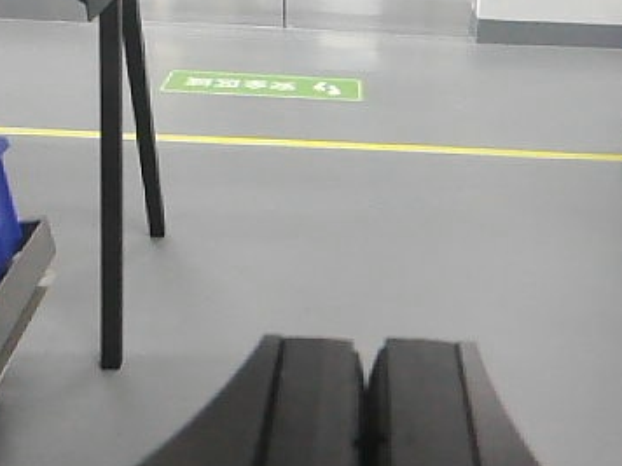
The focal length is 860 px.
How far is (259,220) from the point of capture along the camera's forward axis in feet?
7.319

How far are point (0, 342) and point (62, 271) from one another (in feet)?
2.576

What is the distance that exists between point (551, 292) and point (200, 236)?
2.788ft

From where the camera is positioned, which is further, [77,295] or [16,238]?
[77,295]

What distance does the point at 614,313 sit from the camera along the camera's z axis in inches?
74.45

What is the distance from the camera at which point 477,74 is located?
3.512 metres

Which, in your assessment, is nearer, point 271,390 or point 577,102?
point 271,390

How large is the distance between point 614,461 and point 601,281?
634mm

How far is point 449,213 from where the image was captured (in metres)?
2.310

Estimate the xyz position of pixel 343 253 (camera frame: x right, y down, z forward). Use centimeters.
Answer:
(7.8, 5.0, 209.0)

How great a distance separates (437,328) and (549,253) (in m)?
0.478

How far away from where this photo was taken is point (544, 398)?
161.0 centimetres

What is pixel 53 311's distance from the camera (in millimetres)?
1825

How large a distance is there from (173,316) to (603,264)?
1043mm

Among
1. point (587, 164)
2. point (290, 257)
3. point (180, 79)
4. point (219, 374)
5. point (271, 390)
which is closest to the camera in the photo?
point (271, 390)

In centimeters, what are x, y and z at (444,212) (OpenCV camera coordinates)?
(36.1, -5.7, 232.0)

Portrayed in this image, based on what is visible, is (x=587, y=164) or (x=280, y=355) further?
(x=587, y=164)

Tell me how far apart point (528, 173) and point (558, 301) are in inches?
29.49

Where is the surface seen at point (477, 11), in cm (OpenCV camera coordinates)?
(76.5, -101.9, 391.7)

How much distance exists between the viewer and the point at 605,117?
10.146ft

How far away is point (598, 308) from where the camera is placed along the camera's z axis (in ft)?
6.249

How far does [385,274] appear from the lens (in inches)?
78.71

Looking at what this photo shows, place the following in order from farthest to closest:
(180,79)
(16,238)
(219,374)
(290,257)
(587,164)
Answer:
1. (180,79)
2. (587,164)
3. (290,257)
4. (219,374)
5. (16,238)
